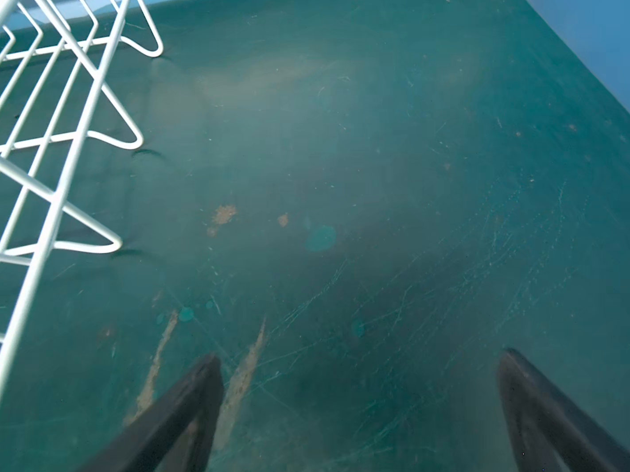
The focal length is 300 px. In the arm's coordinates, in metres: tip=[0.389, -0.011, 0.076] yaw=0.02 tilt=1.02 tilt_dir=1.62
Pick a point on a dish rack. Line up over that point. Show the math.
Dish rack: at (1, 18)
Where the gripper would land: (360, 383)
Offset right in the picture ~ -0.137 m
Offset up in the picture ~ 0.111 m
Picture right, in the arm's axes = (cos(yaw), sin(yaw)) = (cos(0.02), sin(0.02)) = (1.000, 0.020)
Picture up, in the arm's axes = (-sin(yaw), cos(yaw)) = (-0.020, 1.000)
Move = offset right * picture right + offset up * picture up = -0.137 * (1.000, 0.020) + 0.111 * (-0.020, 1.000) = (-0.139, 0.108) m
Target = tip + move = (0.389, -0.011) + (-0.139, 0.108) = (0.250, 0.097) m
Distance to move = sqrt((-0.139)**2 + 0.108**2) = 0.176 m
Lined up already (within 0.02 m)? 0.176 >= 0.02, so no
